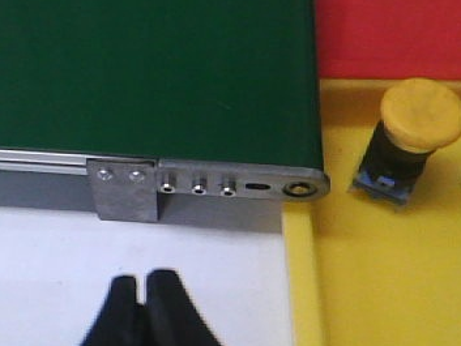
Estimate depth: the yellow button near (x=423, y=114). It's about 0.299 m away.
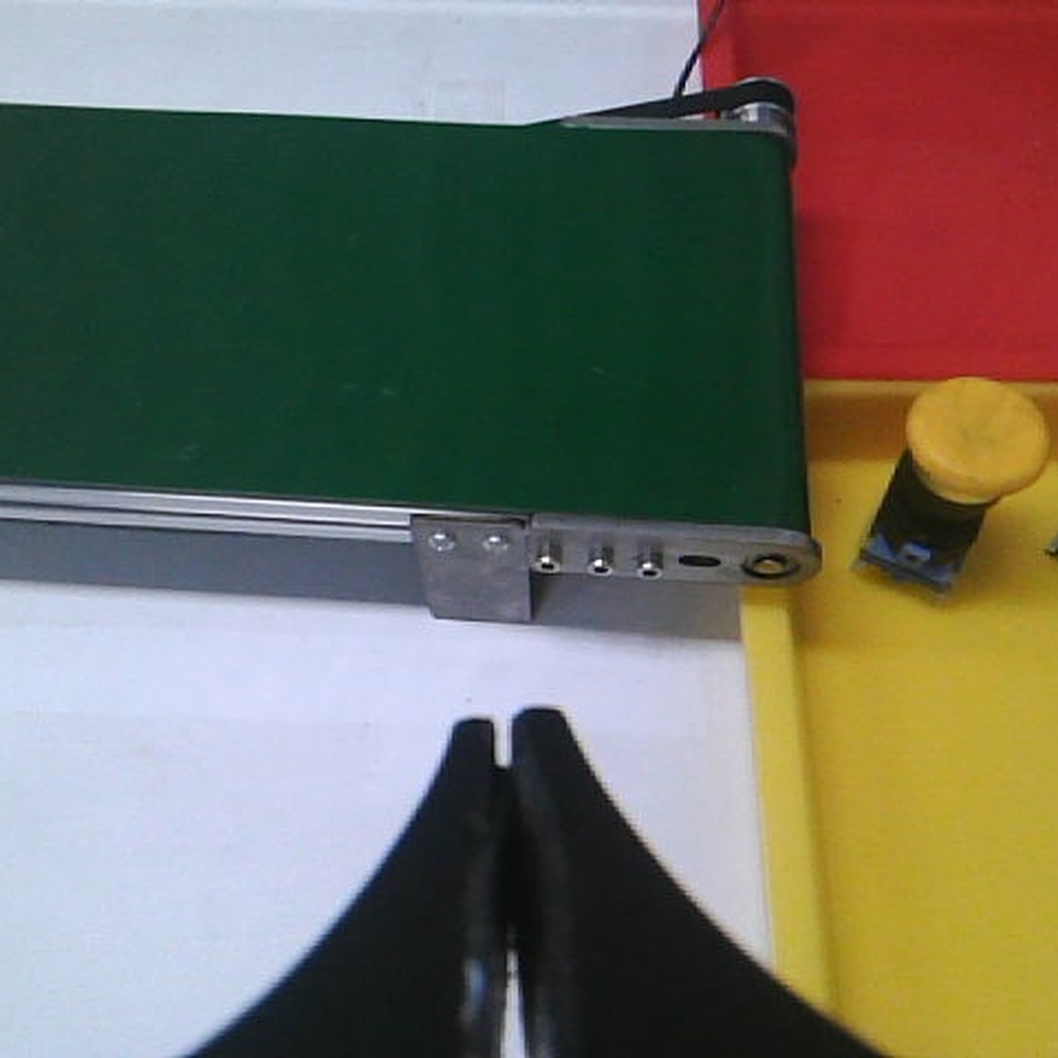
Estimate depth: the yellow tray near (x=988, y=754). It's about 0.333 m away.
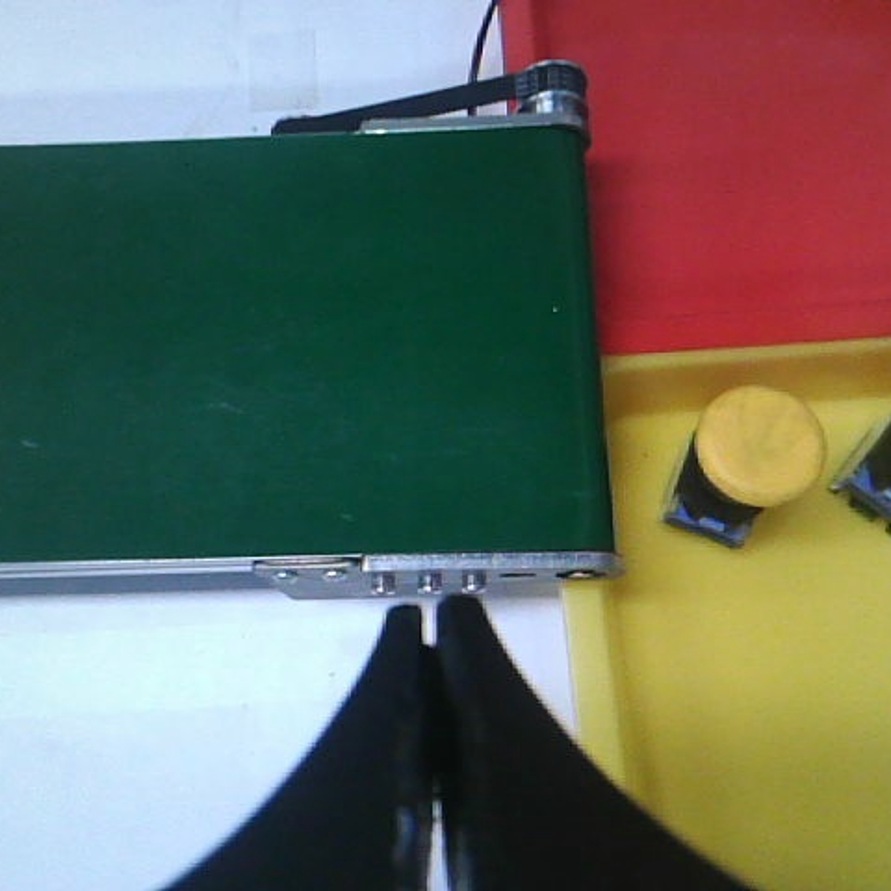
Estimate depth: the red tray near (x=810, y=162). It's about 0.391 m away.
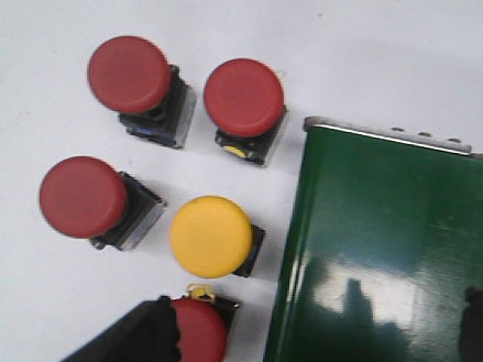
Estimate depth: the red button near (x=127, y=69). It's about 0.257 m away.
